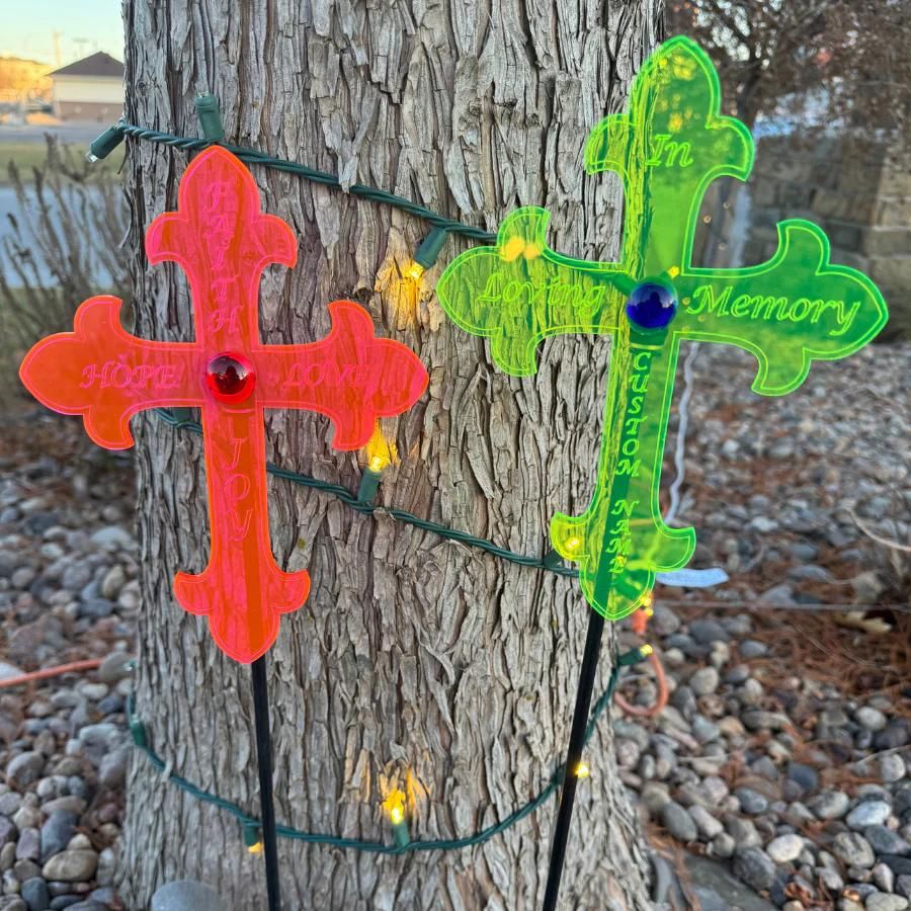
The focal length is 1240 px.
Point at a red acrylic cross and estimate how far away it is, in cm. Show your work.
Pixel: (226, 386)
Opposite edges: (197, 159), (262, 653)
Size in the image = sqrt((262 - 197)^2 + (653 - 159)^2) = 498 px
True size ≈ 20.9 cm
Depth = focal length * true size / size in the image = 1240 * 20.9 / 498 = 52.0 cm
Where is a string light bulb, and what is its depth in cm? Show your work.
Pixel: (374, 467)
Opposite edges: (364, 502), (379, 425)
Size in the image = sqrt((379 - 364)^2 + (502 - 425)^2) = 78 px
True size ≈ 3.7 cm
Depth = focal length * true size / size in the image = 1240 * 3.7 / 78 = 58.8 cm
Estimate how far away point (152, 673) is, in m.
0.70
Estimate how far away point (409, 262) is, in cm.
56.8
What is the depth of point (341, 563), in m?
0.62
